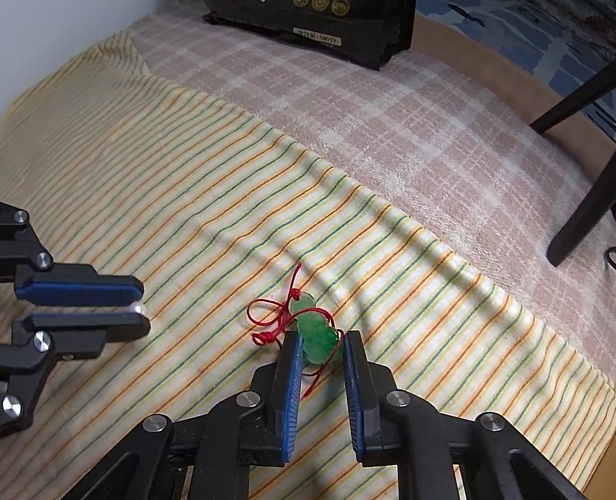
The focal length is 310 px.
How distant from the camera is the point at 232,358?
12.4cm

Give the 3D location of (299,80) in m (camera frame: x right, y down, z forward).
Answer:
(-0.007, -0.125, 0.204)

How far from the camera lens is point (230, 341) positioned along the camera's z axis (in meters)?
0.127

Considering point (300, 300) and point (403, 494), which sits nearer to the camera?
point (403, 494)

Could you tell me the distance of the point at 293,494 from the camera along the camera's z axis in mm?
98

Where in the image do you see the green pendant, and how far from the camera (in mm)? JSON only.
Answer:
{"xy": [316, 335], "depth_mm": 119}

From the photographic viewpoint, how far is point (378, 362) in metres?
0.121

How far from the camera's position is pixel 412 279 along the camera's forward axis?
0.135m

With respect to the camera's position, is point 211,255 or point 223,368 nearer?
point 223,368

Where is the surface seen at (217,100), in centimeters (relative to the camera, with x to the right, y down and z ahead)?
(-6.5, -10.6, 19.3)

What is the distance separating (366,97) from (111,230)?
186 mm

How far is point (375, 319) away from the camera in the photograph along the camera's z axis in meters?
0.129

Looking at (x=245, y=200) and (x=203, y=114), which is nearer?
(x=245, y=200)

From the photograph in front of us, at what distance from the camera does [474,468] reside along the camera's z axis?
0.054 meters

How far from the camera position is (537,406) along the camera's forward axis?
0.104 meters

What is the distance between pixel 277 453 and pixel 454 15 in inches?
19.90

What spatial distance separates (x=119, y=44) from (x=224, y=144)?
0.843 feet

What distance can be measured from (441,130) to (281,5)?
17.5 centimetres
